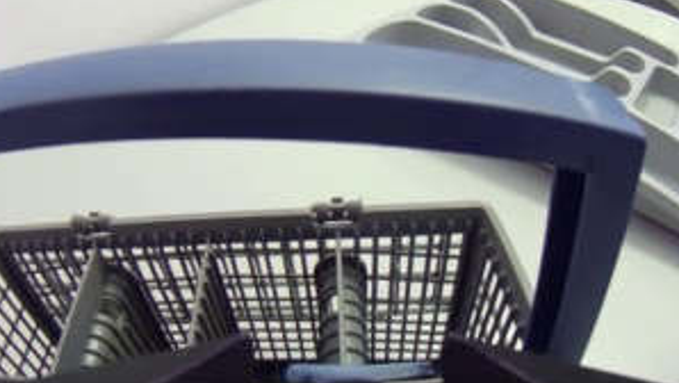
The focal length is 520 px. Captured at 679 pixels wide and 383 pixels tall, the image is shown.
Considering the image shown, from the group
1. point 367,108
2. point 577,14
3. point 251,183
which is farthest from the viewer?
point 577,14

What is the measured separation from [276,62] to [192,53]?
0.01 metres

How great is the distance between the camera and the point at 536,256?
323 millimetres

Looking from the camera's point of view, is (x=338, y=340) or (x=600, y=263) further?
(x=338, y=340)

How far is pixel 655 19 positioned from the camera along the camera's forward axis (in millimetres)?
670

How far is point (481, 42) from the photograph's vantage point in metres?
0.45

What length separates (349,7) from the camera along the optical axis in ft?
2.19

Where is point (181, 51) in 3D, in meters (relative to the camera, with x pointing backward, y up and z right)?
(-0.074, 0.021, -0.024)

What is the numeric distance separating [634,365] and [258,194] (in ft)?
0.93

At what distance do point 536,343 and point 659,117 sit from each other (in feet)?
1.40

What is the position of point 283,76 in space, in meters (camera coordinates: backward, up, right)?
(-0.069, 0.016, -0.008)

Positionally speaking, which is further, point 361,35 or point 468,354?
point 361,35

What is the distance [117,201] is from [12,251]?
0.19 metres

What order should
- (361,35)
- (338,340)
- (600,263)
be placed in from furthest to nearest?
(361,35), (338,340), (600,263)

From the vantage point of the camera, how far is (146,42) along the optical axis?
629 millimetres

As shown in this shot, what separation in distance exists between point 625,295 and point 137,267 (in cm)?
28.6

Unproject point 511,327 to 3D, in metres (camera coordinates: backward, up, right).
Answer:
(-0.165, -0.046, 0.059)

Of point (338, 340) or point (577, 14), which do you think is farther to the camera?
point (577, 14)

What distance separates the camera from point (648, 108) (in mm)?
441

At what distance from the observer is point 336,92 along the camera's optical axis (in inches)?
2.67

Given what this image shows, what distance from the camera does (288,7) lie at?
682mm

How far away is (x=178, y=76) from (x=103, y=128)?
1.4 cm

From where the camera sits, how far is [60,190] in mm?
401
